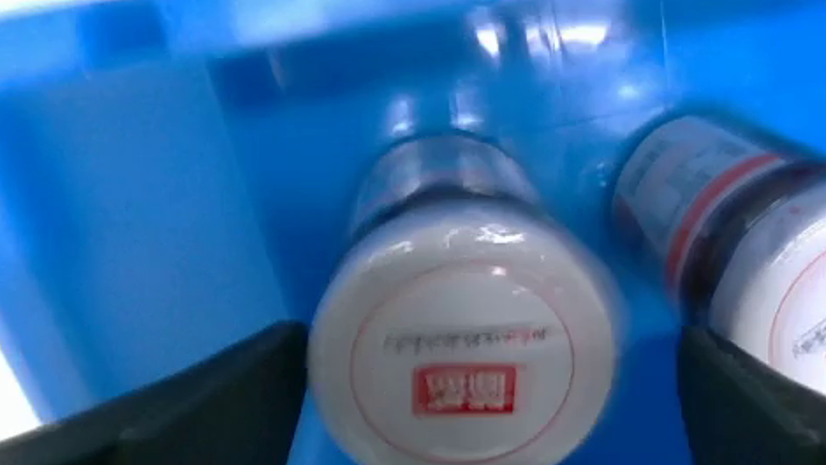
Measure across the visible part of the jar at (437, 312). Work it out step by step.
Physical size ≈ 5.8 cm
Edges: (335, 275), (611, 375)
Size in the image = √((611 - 335)² + (375 - 275)²) = 294 px
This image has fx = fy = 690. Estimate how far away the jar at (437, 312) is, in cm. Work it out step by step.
Distance from the camera = focal length · physical size / size in the image = 690 · 5.8 / 294 = 13.6 cm
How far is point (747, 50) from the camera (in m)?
0.221
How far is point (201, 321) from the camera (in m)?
0.229
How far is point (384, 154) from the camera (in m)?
0.211
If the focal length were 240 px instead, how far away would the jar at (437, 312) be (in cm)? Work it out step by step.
Distance from the camera = focal length · physical size / size in the image = 240 · 5.8 / 294 = 4.7 cm
